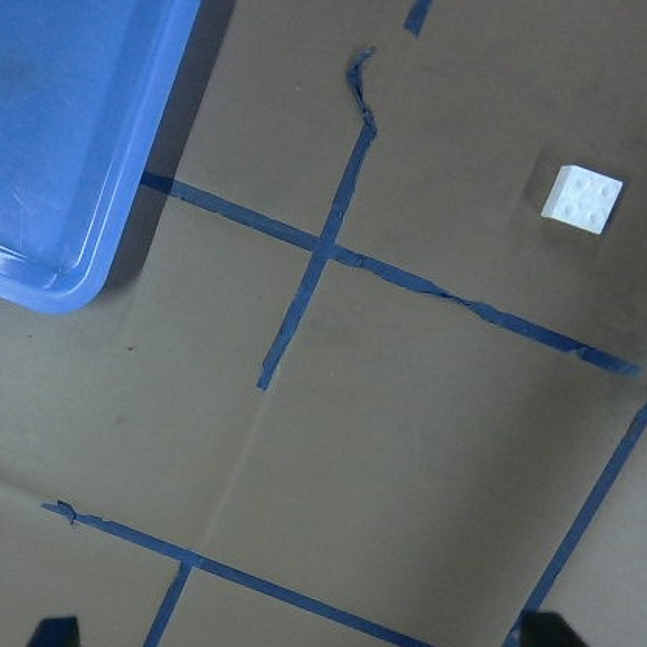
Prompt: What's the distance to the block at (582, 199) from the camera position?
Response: 42.3 cm

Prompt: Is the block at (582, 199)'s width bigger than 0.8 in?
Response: yes

